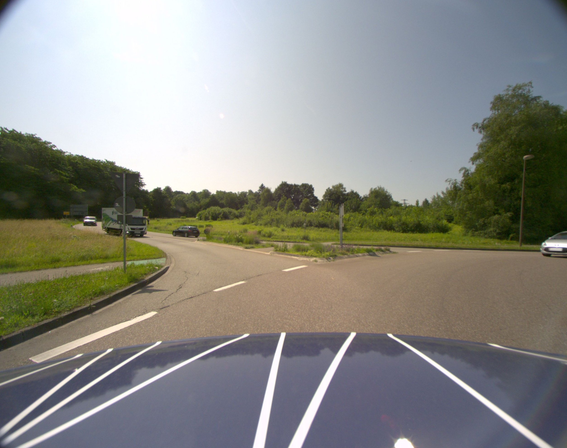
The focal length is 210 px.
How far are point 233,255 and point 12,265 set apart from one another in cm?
887

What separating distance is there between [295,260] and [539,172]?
32575 mm

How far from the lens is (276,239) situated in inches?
975

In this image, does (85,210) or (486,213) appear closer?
(486,213)

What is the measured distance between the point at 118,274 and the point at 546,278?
44.4 ft

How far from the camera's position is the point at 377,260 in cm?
1064

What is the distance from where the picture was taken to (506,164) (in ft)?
78.3

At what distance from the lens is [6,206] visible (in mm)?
46926

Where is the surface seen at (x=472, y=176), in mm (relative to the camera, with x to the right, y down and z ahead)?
(26311, -6549, 28965)

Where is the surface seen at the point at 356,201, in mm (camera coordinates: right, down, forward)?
(17016, -5194, 48782)

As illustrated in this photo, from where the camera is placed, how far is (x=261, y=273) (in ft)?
25.7

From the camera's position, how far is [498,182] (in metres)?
26.0

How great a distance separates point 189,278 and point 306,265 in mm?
4748

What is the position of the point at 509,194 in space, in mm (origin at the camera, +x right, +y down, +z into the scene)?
(27203, -3549, 25051)

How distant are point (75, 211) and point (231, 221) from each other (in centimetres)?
4119

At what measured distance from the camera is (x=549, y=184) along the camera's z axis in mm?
24439

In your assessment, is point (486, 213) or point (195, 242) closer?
point (195, 242)

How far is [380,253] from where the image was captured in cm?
1277

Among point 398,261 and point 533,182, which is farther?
point 533,182

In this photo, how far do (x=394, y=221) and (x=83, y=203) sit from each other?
82.4m

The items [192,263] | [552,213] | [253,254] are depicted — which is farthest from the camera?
[552,213]

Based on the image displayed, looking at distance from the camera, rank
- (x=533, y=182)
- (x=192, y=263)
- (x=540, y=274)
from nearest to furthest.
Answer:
(x=540, y=274) → (x=192, y=263) → (x=533, y=182)

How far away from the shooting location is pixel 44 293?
17.6ft
